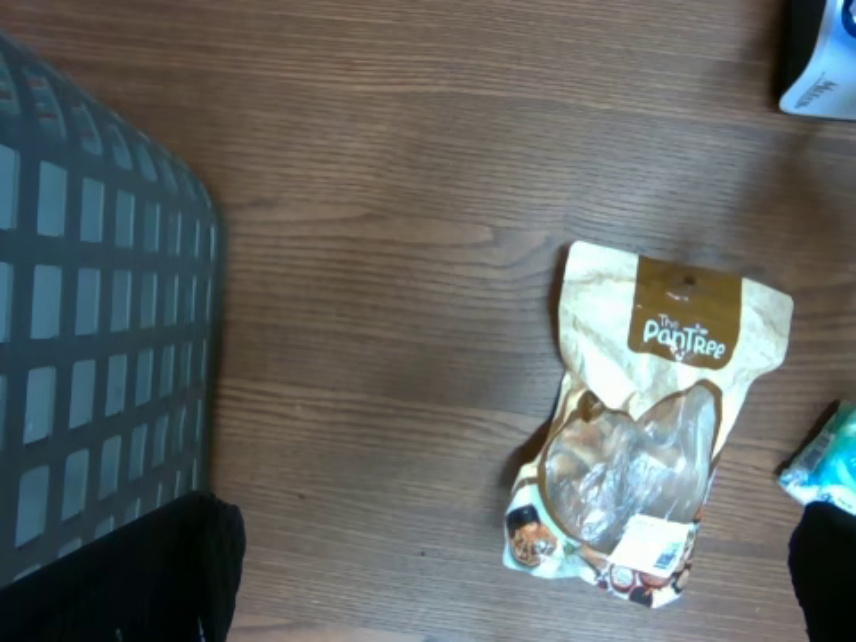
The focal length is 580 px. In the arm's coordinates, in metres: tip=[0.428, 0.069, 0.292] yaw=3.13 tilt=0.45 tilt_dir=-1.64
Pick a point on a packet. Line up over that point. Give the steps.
Packet: pixel (671, 329)
Spot straight below the gripper: (494, 368)
Error right in the image ≈ 0.107 m
Error up in the image ≈ 0.028 m
Image right, in the arm's axes = (cos(yaw), sin(yaw)) = (cos(3.13), sin(3.13)) = (-1.000, 0.012)
Image up, in the arm's axes = (-sin(yaw), cos(yaw)) = (-0.012, -1.000)
Move = error right × image right + error up × image up = 0.107 × (-1.000, 0.012) + 0.028 × (-0.012, -1.000) = (-0.107, -0.027) m
Target = tip + move = (0.428, 0.069) + (-0.107, -0.027) = (0.321, 0.042) m
Length of the move = √((-0.107)² + (-0.027)²) = 0.110 m
Lined up to begin with (within 0.02 m)? 0.110 ≥ 0.02, so no
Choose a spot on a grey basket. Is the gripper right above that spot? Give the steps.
Grey basket: pixel (81, 232)
Spot straight below the gripper: (494, 368)
Error right in the image ≈ -0.164 m
Error up in the image ≈ 0.065 m
Image right, in the arm's axes = (cos(yaw), sin(yaw)) = (cos(3.13), sin(3.13)) = (-1.000, 0.012)
Image up, in the arm's axes = (-sin(yaw), cos(yaw)) = (-0.012, -1.000)
Move = error right × image right + error up × image up = -0.164 × (-1.000, 0.012) + 0.065 × (-0.012, -1.000) = (0.163, -0.067) m
Target = tip + move = (0.428, 0.069) + (0.163, -0.067) = (0.591, 0.002) m
Length of the move = √(0.163² + (-0.067)²) = 0.176 m
Lined up (within 0.02 m)? 0.176 ≥ 0.02, so no
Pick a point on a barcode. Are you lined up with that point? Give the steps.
Barcode: pixel (667, 559)
Spot straight below the gripper: (494, 368)
Error right in the image ≈ 0.113 m
Error up in the image ≈ -0.121 m
Image right, in the arm's axes = (cos(yaw), sin(yaw)) = (cos(3.13), sin(3.13)) = (-1.000, 0.012)
Image up, in the arm's axes = (-sin(yaw), cos(yaw)) = (-0.012, -1.000)
Move = error right × image right + error up × image up = 0.113 × (-1.000, 0.012) + (-0.121) × (-0.012, -1.000) = (-0.112, 0.122) m
Target = tip + move = (0.428, 0.069) + (-0.112, 0.122) = (0.316, 0.191) m
Length of the move = √((-0.112)² + 0.122²) = 0.166 m
Lined up (within 0.02 m)? 0.166 ≥ 0.02, so no
